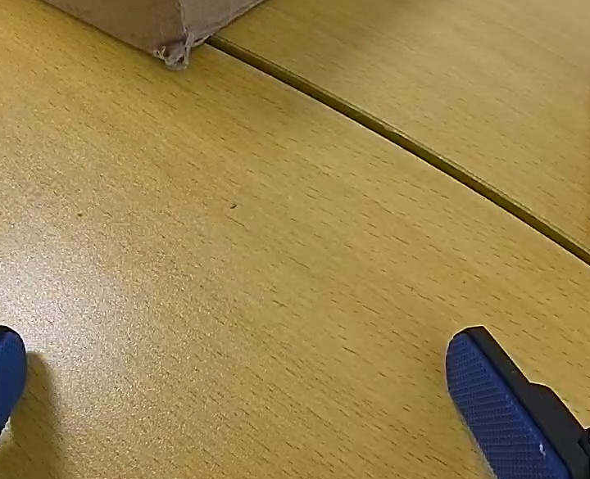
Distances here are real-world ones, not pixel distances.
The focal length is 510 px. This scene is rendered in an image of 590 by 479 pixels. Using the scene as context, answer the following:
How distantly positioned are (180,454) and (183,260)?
1.94 inches

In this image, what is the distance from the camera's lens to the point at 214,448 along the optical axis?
0.358 feet

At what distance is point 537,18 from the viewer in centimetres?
20.1

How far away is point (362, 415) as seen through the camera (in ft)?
0.379

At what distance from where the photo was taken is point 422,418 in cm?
11.6

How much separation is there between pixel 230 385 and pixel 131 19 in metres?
0.123

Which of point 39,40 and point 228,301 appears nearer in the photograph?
point 228,301

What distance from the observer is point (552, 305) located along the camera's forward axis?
12.9cm

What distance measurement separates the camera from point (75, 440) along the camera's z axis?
10.5 cm

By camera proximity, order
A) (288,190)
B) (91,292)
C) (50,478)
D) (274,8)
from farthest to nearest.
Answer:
(274,8)
(288,190)
(91,292)
(50,478)

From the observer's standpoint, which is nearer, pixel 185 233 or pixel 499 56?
pixel 185 233

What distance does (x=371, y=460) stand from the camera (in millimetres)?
111

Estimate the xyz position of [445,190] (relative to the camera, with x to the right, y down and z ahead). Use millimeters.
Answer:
(45, -14, 146)

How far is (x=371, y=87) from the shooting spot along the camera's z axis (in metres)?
0.166

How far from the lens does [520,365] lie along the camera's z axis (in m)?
0.120

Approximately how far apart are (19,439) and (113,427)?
0.025 metres

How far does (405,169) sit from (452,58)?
61 mm

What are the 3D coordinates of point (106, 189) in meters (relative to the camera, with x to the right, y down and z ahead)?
(-0.053, -0.014, 0.135)

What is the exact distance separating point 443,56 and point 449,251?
85mm

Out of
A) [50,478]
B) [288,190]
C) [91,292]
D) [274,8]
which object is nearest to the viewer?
[50,478]

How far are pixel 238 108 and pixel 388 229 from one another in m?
0.062

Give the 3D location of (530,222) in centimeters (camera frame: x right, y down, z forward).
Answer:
(7.4, -0.4, 14.5)

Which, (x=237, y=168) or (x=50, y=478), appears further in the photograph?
(x=237, y=168)
